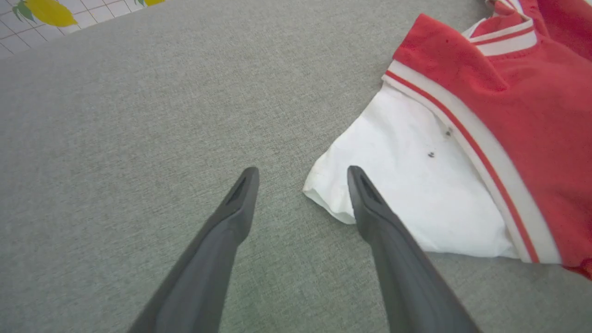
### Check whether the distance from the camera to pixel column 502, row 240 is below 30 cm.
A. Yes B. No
A.

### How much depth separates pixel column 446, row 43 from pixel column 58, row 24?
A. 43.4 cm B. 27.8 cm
A.

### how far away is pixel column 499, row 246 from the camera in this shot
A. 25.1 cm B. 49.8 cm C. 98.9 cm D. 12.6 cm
D.

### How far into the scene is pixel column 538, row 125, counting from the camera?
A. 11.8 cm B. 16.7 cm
A.

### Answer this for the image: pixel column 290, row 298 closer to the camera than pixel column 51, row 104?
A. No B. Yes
B.

